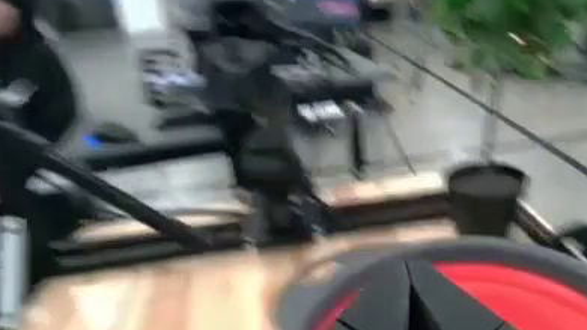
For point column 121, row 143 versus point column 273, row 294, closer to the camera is point column 273, row 294.
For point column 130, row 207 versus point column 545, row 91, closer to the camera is point column 130, row 207.
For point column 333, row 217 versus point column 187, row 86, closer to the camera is point column 187, row 86.
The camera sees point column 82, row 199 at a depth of 871 millimetres.
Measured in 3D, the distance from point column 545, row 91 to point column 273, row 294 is 4262 millimetres.
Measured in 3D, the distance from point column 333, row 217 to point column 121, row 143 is 589 millimetres.
